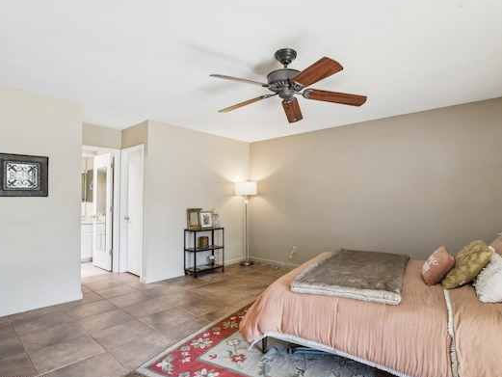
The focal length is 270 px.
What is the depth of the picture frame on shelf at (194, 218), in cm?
483.6
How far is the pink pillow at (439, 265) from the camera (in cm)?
221.5
